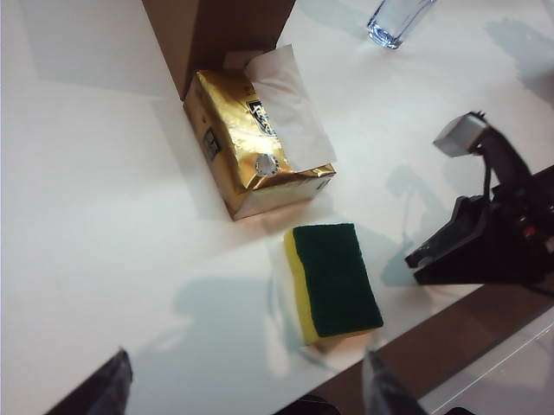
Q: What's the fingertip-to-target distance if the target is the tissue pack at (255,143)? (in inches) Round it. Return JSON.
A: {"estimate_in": 11}
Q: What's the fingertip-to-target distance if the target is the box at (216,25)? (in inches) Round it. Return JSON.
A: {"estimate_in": 13}
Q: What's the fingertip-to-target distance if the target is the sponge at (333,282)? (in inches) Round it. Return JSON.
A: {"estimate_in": 11}
